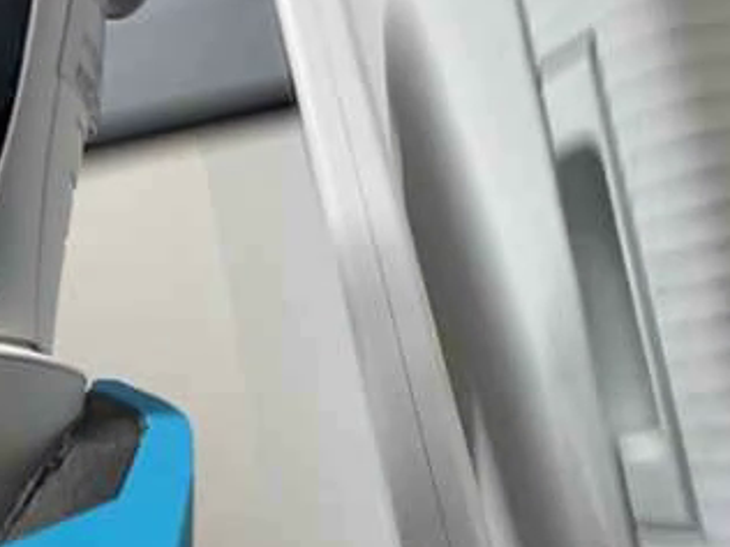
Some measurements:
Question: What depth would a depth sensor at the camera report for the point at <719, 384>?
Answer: The camera is 21.1 cm from the point at <719, 384>.

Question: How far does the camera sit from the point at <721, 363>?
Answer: It's about 21.0 cm away.

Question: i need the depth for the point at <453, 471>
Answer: I'd estimate 23.1 cm.

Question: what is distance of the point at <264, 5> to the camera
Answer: The depth is 28.5 cm.

